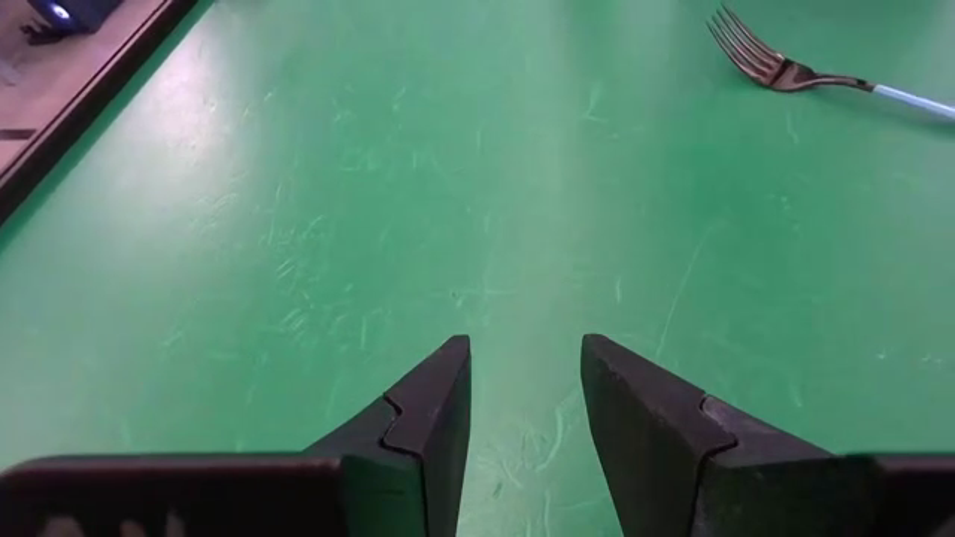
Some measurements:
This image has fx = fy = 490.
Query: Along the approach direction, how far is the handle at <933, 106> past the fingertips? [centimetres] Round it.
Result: The handle at <933, 106> is 16 cm ahead.
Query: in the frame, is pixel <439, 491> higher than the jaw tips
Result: No.
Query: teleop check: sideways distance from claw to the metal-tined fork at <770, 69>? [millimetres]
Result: Roughly 155 mm to the right.
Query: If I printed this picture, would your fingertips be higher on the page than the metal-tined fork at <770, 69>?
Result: No.
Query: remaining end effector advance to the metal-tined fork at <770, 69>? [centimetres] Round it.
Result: About 20 cm.
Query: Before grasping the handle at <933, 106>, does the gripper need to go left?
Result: No.
